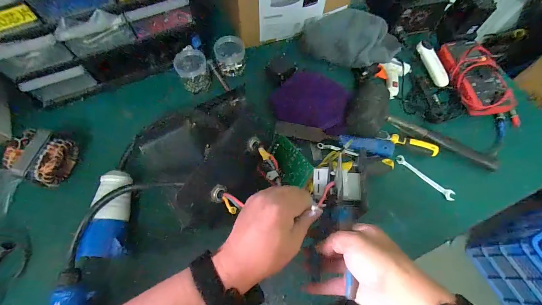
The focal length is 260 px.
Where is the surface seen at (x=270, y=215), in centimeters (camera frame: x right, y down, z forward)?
(-0.1, 6.2, 25.9)

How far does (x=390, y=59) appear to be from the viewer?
1.890 feet

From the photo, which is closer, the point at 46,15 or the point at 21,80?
the point at 46,15

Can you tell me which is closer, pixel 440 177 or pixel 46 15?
pixel 46 15

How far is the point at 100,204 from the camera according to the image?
1.322ft

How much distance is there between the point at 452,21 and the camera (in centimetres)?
62.0

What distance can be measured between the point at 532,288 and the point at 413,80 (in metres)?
1.00

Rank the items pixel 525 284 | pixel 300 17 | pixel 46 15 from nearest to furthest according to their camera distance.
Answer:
pixel 46 15, pixel 300 17, pixel 525 284

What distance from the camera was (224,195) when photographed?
1.163 ft

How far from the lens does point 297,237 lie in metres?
0.28

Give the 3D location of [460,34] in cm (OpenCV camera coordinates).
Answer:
(44.2, -27.6, 61.4)

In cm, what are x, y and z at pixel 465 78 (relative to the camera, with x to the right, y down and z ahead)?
(41.0, -15.5, 55.3)

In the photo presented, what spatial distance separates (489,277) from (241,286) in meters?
1.38

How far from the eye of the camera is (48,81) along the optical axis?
49.1 cm

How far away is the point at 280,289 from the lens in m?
0.42

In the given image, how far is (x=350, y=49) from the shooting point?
0.60 metres

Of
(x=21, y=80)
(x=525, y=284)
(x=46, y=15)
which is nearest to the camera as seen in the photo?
(x=46, y=15)

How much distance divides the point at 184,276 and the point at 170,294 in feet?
0.06

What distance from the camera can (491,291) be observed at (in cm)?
116.0

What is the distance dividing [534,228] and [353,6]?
110.4 centimetres

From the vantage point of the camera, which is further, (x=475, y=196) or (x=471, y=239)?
(x=471, y=239)

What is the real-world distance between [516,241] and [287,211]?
1.18 metres

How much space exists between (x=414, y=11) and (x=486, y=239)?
1054 millimetres
